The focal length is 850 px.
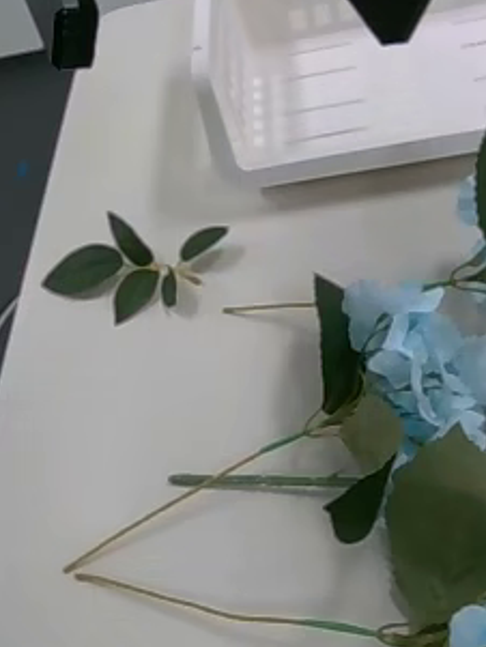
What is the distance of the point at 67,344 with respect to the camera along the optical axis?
661 mm

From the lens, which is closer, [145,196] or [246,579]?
[246,579]

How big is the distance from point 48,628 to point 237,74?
1.725ft

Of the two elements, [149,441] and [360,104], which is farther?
[360,104]

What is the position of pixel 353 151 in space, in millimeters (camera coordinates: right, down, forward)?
(89, -138, 685)

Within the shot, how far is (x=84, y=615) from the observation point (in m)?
0.497

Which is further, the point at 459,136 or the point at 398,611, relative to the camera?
the point at 459,136

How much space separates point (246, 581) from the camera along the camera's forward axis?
49.1cm

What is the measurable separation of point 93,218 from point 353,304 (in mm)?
326

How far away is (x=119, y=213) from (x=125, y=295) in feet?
0.366

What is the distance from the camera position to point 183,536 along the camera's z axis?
20.49 inches

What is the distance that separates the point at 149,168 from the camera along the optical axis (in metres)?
0.806

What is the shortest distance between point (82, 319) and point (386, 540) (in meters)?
0.311

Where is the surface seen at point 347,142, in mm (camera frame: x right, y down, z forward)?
(93, -161, 763)

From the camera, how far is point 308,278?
0.657 m

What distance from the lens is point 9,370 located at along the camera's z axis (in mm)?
653

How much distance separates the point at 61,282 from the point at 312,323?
0.734 ft

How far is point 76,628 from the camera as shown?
49.2cm

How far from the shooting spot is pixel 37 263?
0.740 metres

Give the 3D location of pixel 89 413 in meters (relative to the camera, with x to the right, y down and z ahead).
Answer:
(-0.110, 0.065, 0.606)

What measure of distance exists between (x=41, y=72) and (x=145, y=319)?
2.189 m
